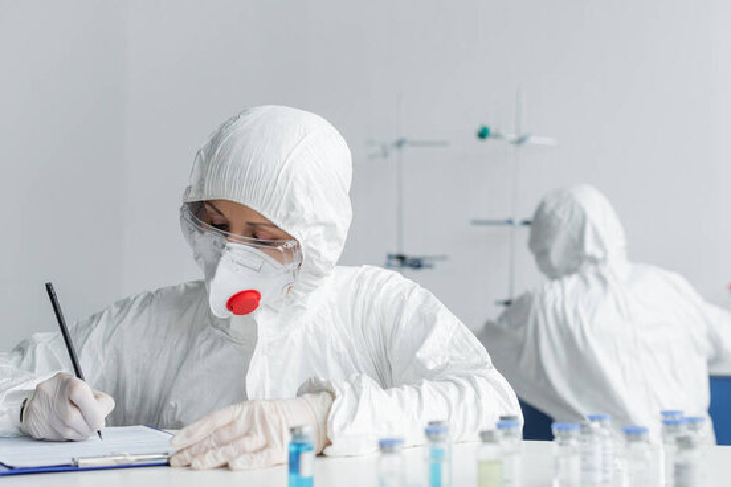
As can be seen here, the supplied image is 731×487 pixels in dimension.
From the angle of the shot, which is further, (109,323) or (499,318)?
(499,318)

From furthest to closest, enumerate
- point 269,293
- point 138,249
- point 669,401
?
1. point 138,249
2. point 669,401
3. point 269,293

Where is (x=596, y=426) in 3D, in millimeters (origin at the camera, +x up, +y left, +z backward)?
(-197, -248, -1009)

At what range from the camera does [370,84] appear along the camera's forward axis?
4186mm

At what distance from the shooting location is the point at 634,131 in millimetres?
3977

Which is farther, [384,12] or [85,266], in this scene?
[384,12]

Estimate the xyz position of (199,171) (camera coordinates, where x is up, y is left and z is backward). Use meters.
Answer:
(0.12, 0.27, -1.55)

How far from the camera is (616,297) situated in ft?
9.46

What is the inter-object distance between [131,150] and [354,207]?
3.39 ft

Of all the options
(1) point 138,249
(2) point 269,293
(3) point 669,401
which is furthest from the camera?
(1) point 138,249

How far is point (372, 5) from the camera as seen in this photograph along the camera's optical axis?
4.20 meters

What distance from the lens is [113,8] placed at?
11.3 feet

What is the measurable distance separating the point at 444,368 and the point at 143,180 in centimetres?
240

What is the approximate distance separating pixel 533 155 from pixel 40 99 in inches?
79.8

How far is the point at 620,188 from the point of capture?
13.0ft

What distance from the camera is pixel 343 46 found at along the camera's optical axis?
420cm

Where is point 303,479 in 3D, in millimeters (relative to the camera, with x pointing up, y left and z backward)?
(-245, 64, -979)

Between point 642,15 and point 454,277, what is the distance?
1367 millimetres

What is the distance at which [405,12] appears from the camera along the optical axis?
4168mm

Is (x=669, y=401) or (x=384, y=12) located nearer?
(x=669, y=401)

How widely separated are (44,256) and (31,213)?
14cm

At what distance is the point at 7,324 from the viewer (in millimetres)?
2880

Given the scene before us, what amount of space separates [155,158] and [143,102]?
217 millimetres
